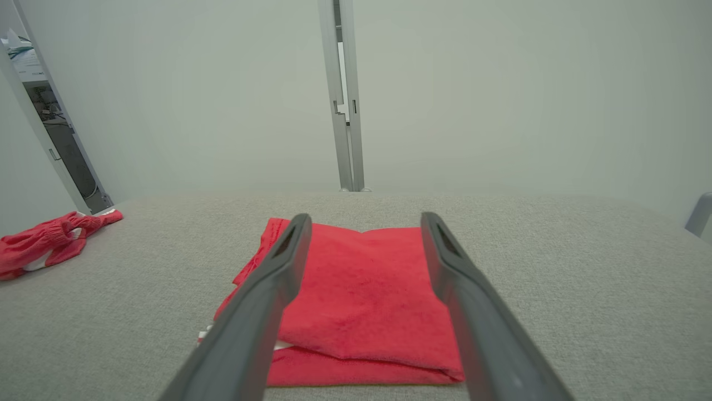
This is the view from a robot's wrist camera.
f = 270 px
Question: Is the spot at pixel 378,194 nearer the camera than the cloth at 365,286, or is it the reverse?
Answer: The cloth at 365,286.

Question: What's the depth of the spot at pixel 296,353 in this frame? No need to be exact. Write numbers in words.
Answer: Nine inches.

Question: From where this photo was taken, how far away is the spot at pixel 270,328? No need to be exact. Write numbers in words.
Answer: Three inches.

